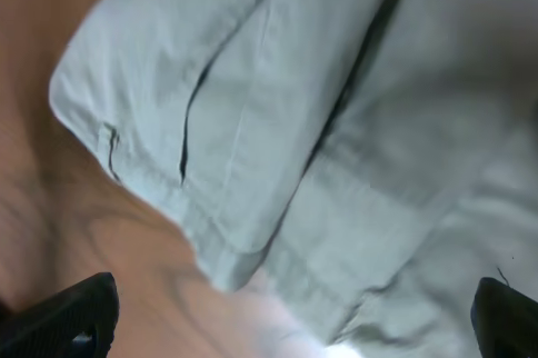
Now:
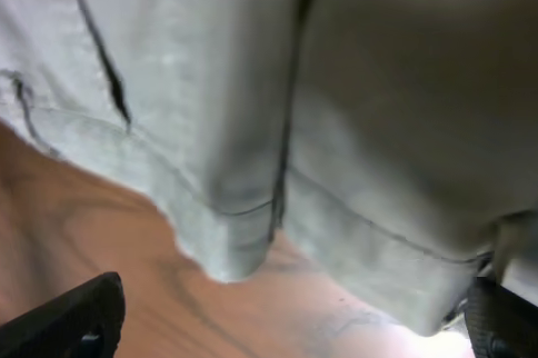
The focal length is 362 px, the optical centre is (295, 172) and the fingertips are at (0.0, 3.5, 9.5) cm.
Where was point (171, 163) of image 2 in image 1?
[207, 213]
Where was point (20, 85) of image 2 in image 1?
[114, 135]
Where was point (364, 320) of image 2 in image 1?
[298, 334]
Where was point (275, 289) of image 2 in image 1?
[245, 302]
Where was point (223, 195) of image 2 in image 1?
[241, 243]
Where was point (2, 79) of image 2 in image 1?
[105, 129]
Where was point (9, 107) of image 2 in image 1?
[100, 146]
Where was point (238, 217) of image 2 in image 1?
[243, 256]
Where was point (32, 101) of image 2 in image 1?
[117, 146]
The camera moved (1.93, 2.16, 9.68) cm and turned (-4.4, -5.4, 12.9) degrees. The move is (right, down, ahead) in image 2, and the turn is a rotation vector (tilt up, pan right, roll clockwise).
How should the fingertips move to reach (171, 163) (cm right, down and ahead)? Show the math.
Match in image 1: (207, 213)
Lens distortion: small
Corrected for the turn = (207, 213) rotated by (4.4, 5.4, -12.9) degrees = (251, 199)
Parallax in x = 251 - 171 = 80 px
Pixels from centre = 251 - 295 = -44 px
Depth = (focal length · move right - pixels from centre · move ahead) / parallax = (362 · 1.93 - (-44) · 9.68) / 80 = (698.66 - (-425.92)) / 80 = 1124.58 / 80 = 14.1 cm
Right of the camera = (x - centre x) · depth / focal length = (171 - 295) · 14.1 / 362 = -4.8 cm
Down from the camera = (y - centre y) · depth / focal length = (163 - 172) · 14.1 / 362 = -0.4 cm
From the fingertips = (right, down, depth) - fingertips = (-4.8, -0.4, 14.1) - (0.0, 3.5, 9.5) = (-4.8, -3.9, 4.6) cm
Between the fingers? no
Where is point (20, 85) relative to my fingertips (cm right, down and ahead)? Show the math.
Match in image 1: (114, 135)
Lens distortion: small
Corrected for the turn = (114, 135) rotated by (4.4, 5.4, -12.9) degrees = (147, 145)
Parallax in x = 147 - 20 = 127 px
Pixels from centre = 147 - 295 = -148 px
Depth = (focal length · move right - pixels from centre · move ahead) / parallax = (362 · 1.93 - (-148) · 9.68) / 127 = (698.66 - (-1432.64)) / 127 = 2131.3 / 127 = 16.8 cm
Right of the camera ≈ -12.9 cm
Down from the camera ≈ -4.1 cm
From the fingertips = (right, down, depth) - fingertips = (-12.9, -4.1, 16.8) - (0.0, 3.5, 9.5) = (-12.9, -7.6, 7.3) cm
Between the fingers? no
